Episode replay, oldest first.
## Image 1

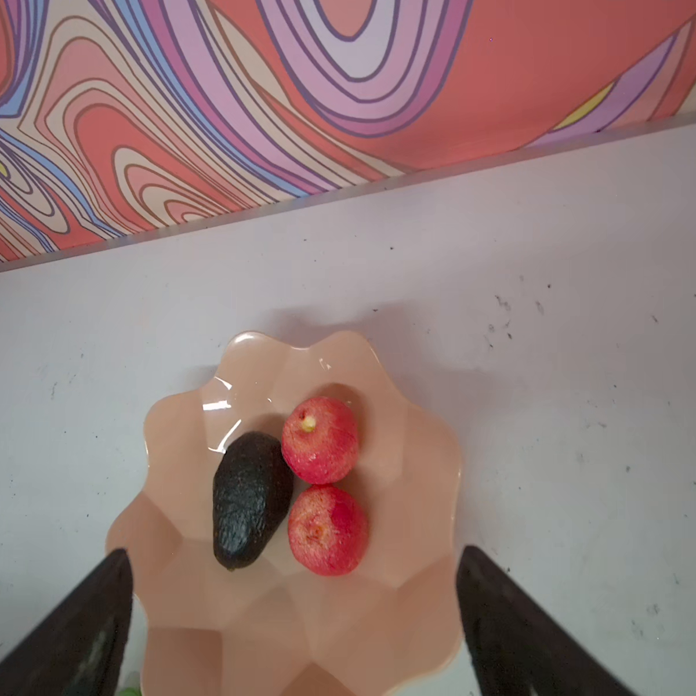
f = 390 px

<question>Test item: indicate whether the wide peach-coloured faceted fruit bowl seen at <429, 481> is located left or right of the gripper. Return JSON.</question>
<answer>{"value": "right"}</answer>
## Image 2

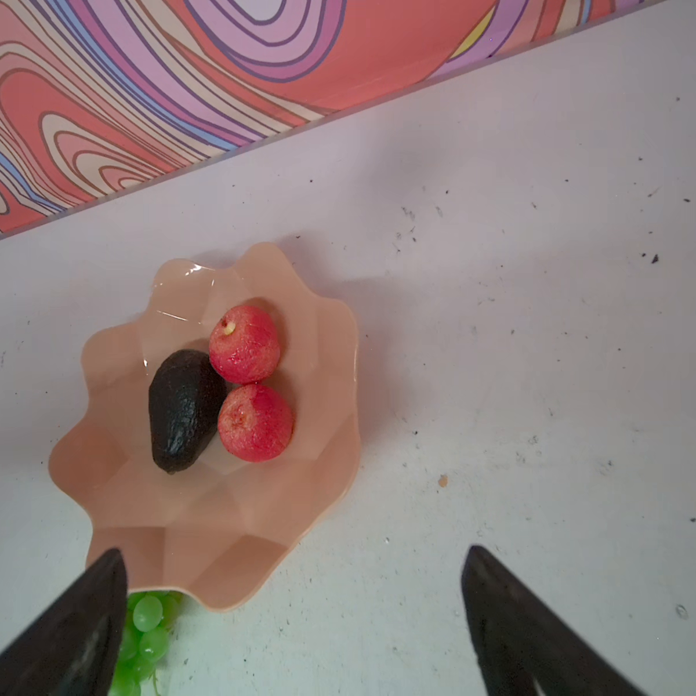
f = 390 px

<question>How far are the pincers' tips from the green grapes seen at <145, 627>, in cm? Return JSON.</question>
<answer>{"value_cm": 21.5}</answer>
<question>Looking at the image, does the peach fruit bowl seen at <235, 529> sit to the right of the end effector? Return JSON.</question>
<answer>{"value": false}</answer>
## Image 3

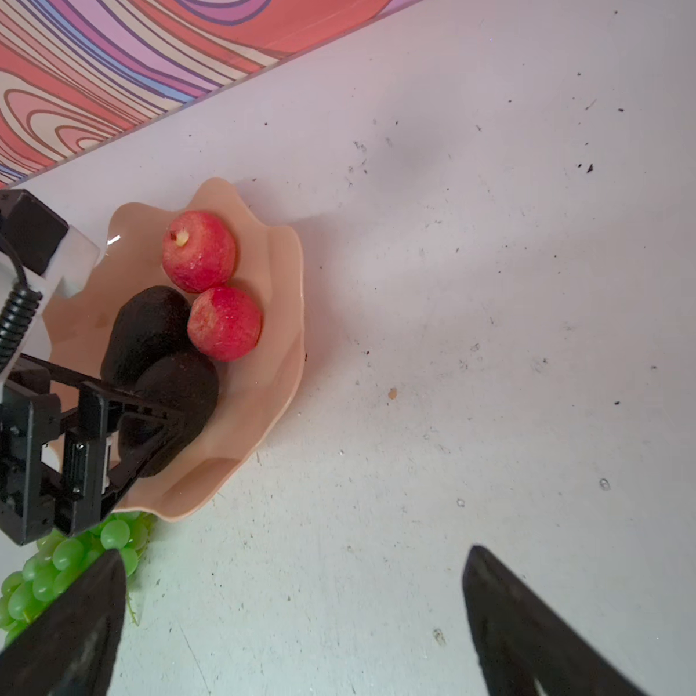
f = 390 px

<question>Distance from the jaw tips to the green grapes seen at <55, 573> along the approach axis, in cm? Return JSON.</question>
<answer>{"value_cm": 10.4}</answer>
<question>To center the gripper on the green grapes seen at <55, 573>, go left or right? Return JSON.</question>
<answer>{"value": "left"}</answer>
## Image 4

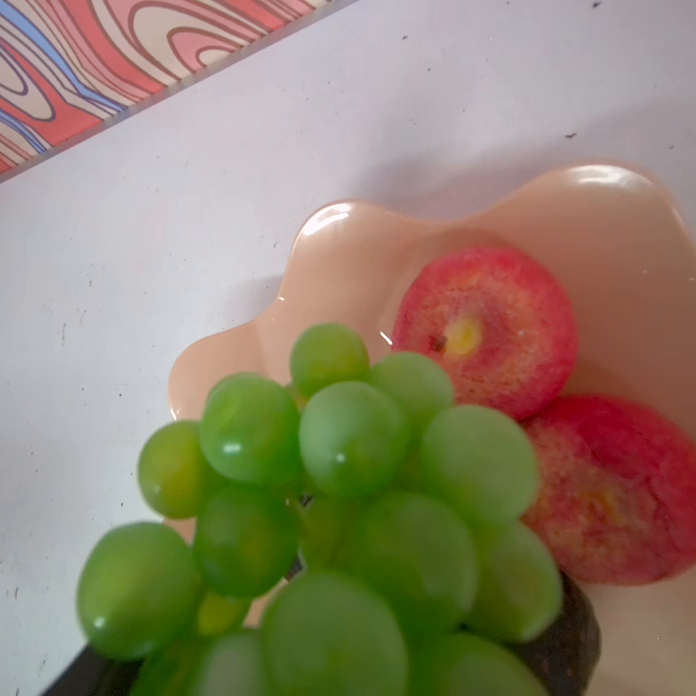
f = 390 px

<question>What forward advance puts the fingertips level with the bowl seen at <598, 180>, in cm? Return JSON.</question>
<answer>{"value_cm": 6.7}</answer>
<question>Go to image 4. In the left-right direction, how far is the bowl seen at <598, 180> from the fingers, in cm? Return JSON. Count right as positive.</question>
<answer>{"right_cm": 9.7}</answer>
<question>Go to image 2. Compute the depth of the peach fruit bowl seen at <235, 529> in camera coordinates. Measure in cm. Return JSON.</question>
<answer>{"value_cm": 27.8}</answer>
